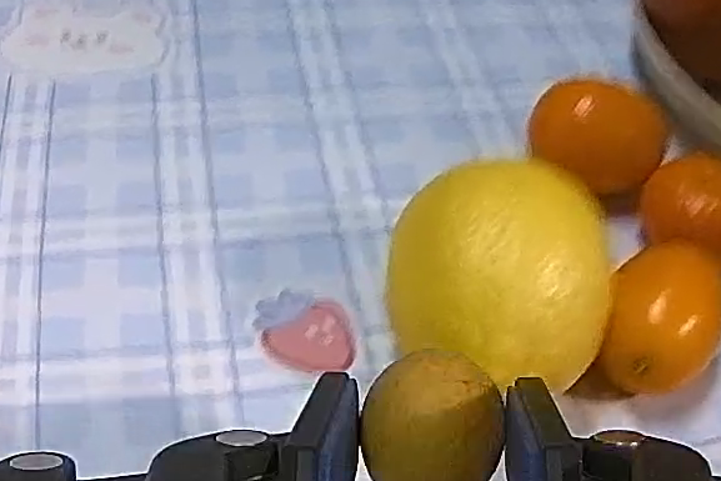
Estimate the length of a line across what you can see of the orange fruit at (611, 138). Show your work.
Physical size ≈ 4.0 cm
Edge pixels: (542, 96), (656, 166)
Size in the image = √((656 − 542)² + (166 − 96)²) = 134 px
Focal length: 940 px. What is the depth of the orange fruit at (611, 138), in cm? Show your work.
Depth = focal length × physical size ÷ size in the image = 940 × 4.0 ÷ 134 = 28.1 cm
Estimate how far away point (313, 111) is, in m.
0.31
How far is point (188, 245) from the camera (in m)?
0.26
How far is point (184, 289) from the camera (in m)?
0.24
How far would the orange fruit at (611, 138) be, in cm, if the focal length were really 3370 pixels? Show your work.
Depth = focal length × physical size ÷ size in the image = 3370 × 4.0 ÷ 134 = 100.6 cm
